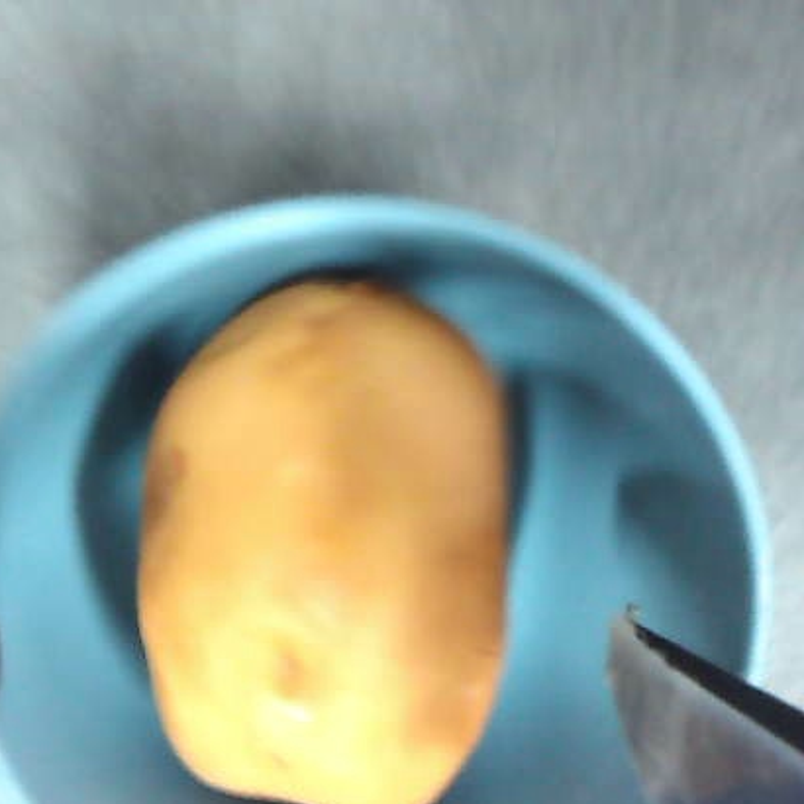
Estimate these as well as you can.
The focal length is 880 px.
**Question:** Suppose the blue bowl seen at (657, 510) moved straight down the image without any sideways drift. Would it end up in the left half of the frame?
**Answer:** No

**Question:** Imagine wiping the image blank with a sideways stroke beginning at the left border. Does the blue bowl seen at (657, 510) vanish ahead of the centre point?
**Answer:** No

